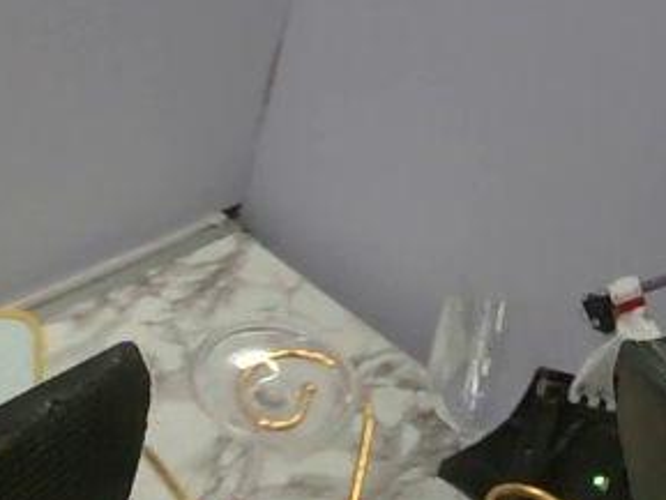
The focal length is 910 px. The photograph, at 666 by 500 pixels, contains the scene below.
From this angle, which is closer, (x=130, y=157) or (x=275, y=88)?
(x=130, y=157)

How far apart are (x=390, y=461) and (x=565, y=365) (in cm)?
20.4

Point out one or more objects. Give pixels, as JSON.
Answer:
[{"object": "clear glass", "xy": [273, 379]}]

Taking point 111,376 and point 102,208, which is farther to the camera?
point 102,208

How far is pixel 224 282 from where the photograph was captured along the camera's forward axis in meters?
0.95

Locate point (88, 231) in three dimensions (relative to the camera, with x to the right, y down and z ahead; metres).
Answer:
(-0.232, -0.018, 0.894)

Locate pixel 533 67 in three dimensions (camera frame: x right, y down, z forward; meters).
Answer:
(0.177, -0.161, 0.784)

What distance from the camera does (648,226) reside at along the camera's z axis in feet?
2.52

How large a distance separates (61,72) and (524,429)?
46.6 centimetres

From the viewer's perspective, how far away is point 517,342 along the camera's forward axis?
0.90 m

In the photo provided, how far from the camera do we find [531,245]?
0.85 metres

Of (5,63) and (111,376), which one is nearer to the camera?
(111,376)

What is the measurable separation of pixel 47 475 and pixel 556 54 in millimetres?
721

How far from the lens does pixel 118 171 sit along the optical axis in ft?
2.88

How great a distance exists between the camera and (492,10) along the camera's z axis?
0.79m

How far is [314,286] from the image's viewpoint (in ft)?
3.22

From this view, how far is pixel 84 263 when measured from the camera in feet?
3.00

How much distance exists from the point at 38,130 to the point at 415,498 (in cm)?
44.6
